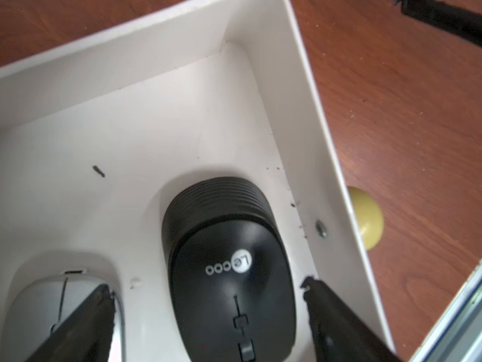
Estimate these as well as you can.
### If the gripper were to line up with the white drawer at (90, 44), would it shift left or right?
Left.

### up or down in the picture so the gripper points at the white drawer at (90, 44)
Up.

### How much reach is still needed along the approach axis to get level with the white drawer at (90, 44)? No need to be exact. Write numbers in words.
Three centimetres.

